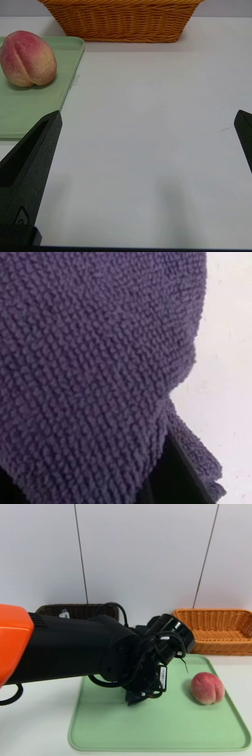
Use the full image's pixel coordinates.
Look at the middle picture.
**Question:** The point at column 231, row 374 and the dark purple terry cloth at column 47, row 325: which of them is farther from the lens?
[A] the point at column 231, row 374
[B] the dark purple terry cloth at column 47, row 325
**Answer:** A

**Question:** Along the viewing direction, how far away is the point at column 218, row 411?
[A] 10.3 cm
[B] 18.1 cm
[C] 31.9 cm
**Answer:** B

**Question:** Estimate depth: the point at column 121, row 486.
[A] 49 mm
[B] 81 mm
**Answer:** B

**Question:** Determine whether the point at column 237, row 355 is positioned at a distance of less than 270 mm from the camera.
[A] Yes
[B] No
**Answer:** A

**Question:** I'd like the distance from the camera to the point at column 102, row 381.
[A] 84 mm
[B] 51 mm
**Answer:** A

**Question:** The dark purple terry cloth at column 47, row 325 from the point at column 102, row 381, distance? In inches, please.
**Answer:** 0.5 in

